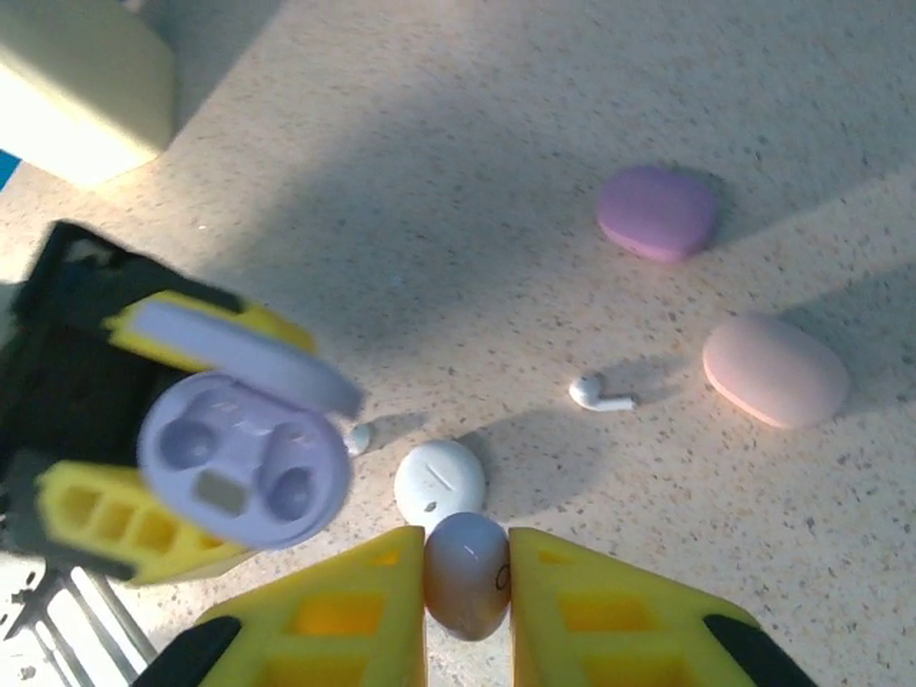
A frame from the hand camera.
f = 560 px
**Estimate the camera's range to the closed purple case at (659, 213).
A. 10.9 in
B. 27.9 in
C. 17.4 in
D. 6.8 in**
A. 10.9 in

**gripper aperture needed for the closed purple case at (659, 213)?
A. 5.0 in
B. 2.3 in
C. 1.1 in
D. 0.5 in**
B. 2.3 in

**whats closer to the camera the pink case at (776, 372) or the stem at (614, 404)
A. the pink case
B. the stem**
A. the pink case

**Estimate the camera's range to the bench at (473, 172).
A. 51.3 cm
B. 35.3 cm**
B. 35.3 cm

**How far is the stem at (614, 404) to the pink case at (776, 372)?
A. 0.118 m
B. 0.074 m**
B. 0.074 m

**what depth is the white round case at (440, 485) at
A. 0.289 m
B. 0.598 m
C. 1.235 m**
A. 0.289 m

